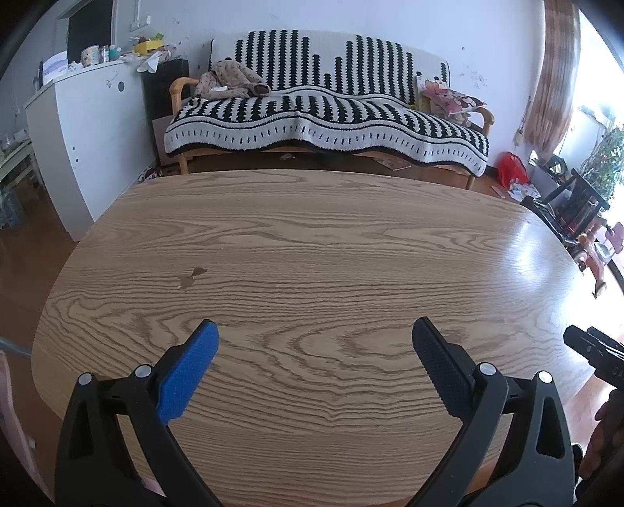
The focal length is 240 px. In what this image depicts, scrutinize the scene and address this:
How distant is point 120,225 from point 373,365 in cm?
46.4

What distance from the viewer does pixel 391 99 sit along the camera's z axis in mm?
1223

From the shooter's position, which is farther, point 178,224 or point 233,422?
point 178,224

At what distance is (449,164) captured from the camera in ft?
3.365

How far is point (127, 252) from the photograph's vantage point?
0.967 feet

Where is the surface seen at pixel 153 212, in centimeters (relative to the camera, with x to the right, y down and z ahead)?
(-29.2, -7.7, 36.6)

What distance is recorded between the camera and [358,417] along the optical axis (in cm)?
17.8

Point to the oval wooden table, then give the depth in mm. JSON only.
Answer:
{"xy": [332, 253], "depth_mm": 320}

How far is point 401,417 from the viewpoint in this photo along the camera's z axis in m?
0.175

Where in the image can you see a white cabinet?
(90, 128)

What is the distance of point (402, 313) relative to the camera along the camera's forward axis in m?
0.260

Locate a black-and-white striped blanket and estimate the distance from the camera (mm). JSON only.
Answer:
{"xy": [324, 112], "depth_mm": 896}

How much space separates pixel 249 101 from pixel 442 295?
3.527ft

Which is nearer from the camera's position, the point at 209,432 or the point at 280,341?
the point at 209,432

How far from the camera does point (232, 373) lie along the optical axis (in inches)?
7.88

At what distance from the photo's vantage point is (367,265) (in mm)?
309

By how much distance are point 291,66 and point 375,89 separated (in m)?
0.537

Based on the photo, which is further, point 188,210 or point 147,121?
point 147,121

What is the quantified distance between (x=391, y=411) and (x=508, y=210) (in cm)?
60.0

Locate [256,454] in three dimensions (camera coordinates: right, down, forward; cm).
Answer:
(-4.8, 17.1, 14.7)
